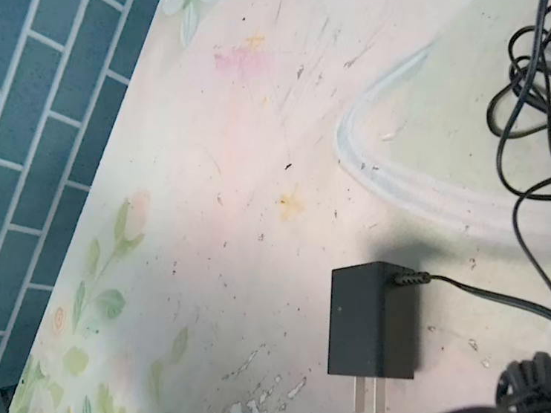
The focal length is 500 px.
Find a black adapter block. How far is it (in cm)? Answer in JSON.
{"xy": [370, 306], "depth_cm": 23.3}
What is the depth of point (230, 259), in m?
0.348
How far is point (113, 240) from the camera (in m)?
0.471
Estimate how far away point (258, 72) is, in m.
0.365
